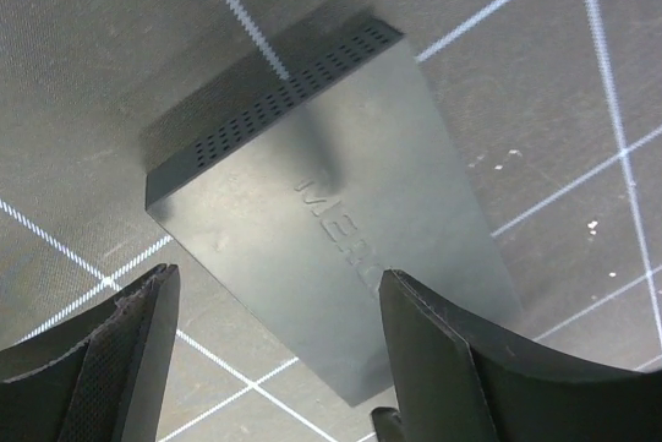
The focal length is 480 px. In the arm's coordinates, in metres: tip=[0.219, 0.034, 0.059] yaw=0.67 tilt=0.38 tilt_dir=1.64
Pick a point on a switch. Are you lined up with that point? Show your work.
Switch: pixel (350, 241)
Spot straight below the gripper: (262, 230)
Gap right in the image ≈ 0.034 m
Gap up in the image ≈ -0.010 m
Image right, in the arm's axes = (cos(yaw), sin(yaw)) = (cos(0.67), sin(0.67)) = (0.784, 0.621)
Image up, in the arm's axes = (-sin(yaw), cos(yaw)) = (-0.621, 0.784)
Move = gap right * image right + gap up * image up = 0.034 * (0.784, 0.621) + (-0.010) * (-0.621, 0.784) = (0.033, 0.013) m
Target = tip + move = (0.219, 0.034) + (0.033, 0.013) = (0.252, 0.047) m
Length of the move = sqrt(0.033^2 + 0.013^2) = 0.035 m
Lined up (within 0.02 m)? 0.035 >= 0.02, so no
